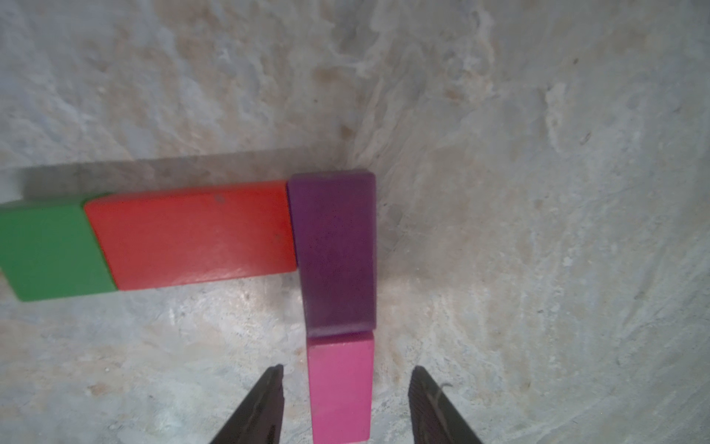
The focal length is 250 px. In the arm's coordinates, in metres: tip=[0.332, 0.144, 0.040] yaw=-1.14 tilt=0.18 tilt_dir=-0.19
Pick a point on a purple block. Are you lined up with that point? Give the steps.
Purple block: pixel (333, 250)
Going straight down, the gripper lands at: (344, 352)
Error right in the image ≈ -0.004 m
Error up in the image ≈ 0.045 m
Image right, in the arm's axes = (cos(yaw), sin(yaw)) = (cos(-1.14), sin(-1.14)) = (0.418, -0.909)
Image up, in the arm's axes = (-sin(yaw), cos(yaw)) = (0.909, 0.418)
Move = error right · image right + error up · image up = -0.004 · (0.418, -0.909) + 0.045 · (0.909, 0.418) = (0.039, 0.022) m
Goal = tip + move = (0.332, 0.144) + (0.039, 0.022) = (0.371, 0.166) m
Distance to move = √(0.039² + 0.022²) = 0.045 m
Lined up (within 0.02 m)? 0.045 ≥ 0.02, so no
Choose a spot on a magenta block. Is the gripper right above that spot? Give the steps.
Magenta block: pixel (341, 383)
Going straight down, the gripper lands at: (344, 352)
Error right in the image ≈ -0.001 m
Error up in the image ≈ -0.016 m
Image right, in the arm's axes = (cos(yaw), sin(yaw)) = (cos(-1.14), sin(-1.14)) = (0.418, -0.909)
Image up, in the arm's axes = (-sin(yaw), cos(yaw)) = (0.909, 0.418)
Move = error right · image right + error up · image up = -0.001 · (0.418, -0.909) + (-0.016) · (0.909, 0.418) = (-0.015, -0.006) m
Goal = tip + move = (0.332, 0.144) + (-0.015, -0.006) = (0.317, 0.138) m
Distance to move = √((-0.015)² + (-0.006)²) = 0.016 m
Lined up (within 0.02 m)? 0.016 < 0.02, so yes
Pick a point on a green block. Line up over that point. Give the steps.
Green block: pixel (50, 250)
Going straight down, the gripper lands at: (344, 352)
Error right in the image ≈ -0.093 m
Error up in the image ≈ 0.048 m
Image right, in the arm's axes = (cos(yaw), sin(yaw)) = (cos(-1.14), sin(-1.14)) = (0.418, -0.909)
Image up, in the arm's axes = (-sin(yaw), cos(yaw)) = (0.909, 0.418)
Move = error right · image right + error up · image up = -0.093 · (0.418, -0.909) + 0.048 · (0.909, 0.418) = (0.005, 0.105) m
Goal = tip + move = (0.332, 0.144) + (0.005, 0.105) = (0.337, 0.249) m
Distance to move = √(0.005² + 0.105²) = 0.105 m
Lined up to begin with (within 0.02 m)? 0.105 ≥ 0.02, so no
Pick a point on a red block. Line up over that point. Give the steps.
Red block: pixel (193, 237)
Going straight down, the gripper lands at: (344, 352)
Error right in the image ≈ -0.050 m
Error up in the image ≈ 0.051 m
Image right, in the arm's axes = (cos(yaw), sin(yaw)) = (cos(-1.14), sin(-1.14)) = (0.418, -0.909)
Image up, in the arm's axes = (-sin(yaw), cos(yaw)) = (0.909, 0.418)
Move = error right · image right + error up · image up = -0.050 · (0.418, -0.909) + 0.051 · (0.909, 0.418) = (0.025, 0.067) m
Goal = tip + move = (0.332, 0.144) + (0.025, 0.067) = (0.357, 0.211) m
Distance to move = √(0.025² + 0.067²) = 0.072 m
Lined up to begin with (within 0.02 m)? 0.072 ≥ 0.02, so no
